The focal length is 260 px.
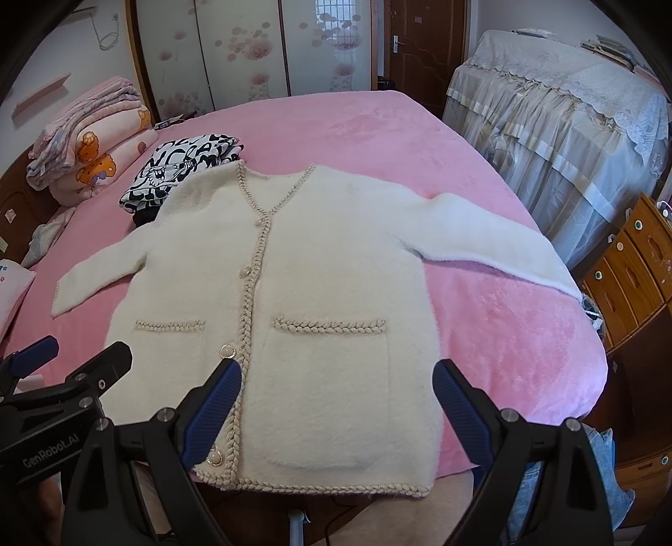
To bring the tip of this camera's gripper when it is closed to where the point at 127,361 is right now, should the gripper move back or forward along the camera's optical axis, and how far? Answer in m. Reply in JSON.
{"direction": "back", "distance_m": 0.026}

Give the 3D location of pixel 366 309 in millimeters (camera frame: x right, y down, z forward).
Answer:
(38, 27, 325)

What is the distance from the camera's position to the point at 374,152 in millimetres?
603

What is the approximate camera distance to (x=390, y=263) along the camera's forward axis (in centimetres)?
37.1

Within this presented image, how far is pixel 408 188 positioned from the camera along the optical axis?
49.0 cm

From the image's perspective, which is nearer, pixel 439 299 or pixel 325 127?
pixel 439 299

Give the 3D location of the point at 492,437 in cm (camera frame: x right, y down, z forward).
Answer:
(4.9, 4.7, 6.0)

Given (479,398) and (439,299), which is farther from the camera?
(439,299)

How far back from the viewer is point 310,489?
8.49 inches

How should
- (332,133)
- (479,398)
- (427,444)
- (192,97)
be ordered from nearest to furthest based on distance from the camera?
1. (479,398)
2. (427,444)
3. (332,133)
4. (192,97)

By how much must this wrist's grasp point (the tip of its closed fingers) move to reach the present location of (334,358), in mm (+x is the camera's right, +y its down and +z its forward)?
(-4, 44, 159)

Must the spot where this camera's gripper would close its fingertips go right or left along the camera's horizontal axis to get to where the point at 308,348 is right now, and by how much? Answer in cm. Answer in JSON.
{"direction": "left", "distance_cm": 3.4}

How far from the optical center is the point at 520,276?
0.345 m

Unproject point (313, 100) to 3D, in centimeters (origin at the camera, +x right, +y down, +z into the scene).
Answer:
(-12.4, -98.6, 107.3)

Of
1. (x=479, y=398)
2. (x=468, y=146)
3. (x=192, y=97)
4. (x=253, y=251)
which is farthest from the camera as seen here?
(x=192, y=97)

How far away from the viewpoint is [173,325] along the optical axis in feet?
1.045

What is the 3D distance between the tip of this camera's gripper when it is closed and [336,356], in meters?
0.166

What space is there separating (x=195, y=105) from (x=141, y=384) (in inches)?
93.64

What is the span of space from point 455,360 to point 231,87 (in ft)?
7.763

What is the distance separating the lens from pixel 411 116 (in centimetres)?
80.9

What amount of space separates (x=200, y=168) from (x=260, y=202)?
0.186 meters

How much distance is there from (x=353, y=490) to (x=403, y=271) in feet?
0.969

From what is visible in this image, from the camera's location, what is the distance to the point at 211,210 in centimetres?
47.4

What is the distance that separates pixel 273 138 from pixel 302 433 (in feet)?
2.741

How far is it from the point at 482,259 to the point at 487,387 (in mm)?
204

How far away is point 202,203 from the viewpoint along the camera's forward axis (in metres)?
0.481

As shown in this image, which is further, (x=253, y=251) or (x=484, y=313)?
(x=253, y=251)
